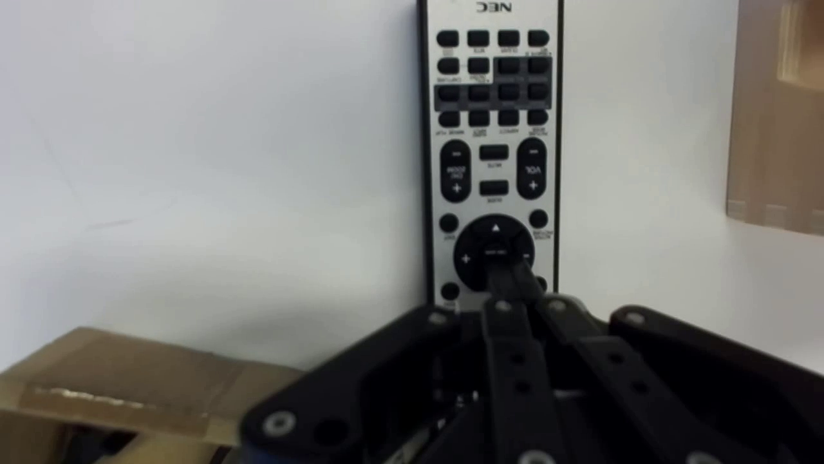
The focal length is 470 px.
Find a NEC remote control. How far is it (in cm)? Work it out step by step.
Pixel: (490, 40)
Edges: (423, 155), (559, 155)
Size in the image = 559 - 423 = 136 px
True size ≈ 5.0 cm
Distance from the camera = focal length × true size / size in the image = 470 × 5.0 / 136 = 17.3 cm
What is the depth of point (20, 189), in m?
0.163
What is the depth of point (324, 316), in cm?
18.3
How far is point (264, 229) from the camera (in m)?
0.175
